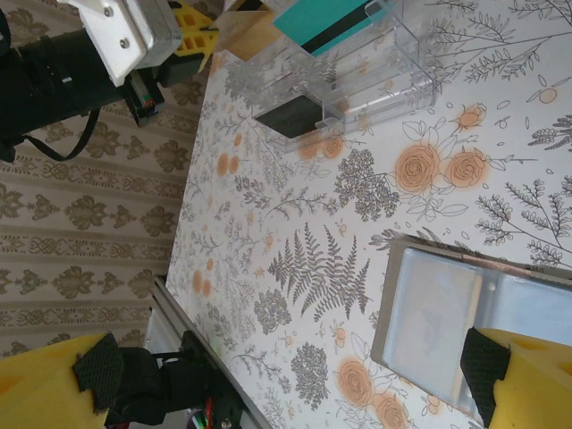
Prompt: What's the approach distance from the fingertips to the black card at (290, 117)?
Response: 31.5 cm

Prompt: Using the camera on my hand, how far up or down is the black card at (290, 117) from where I point?
Response: 0.7 cm up

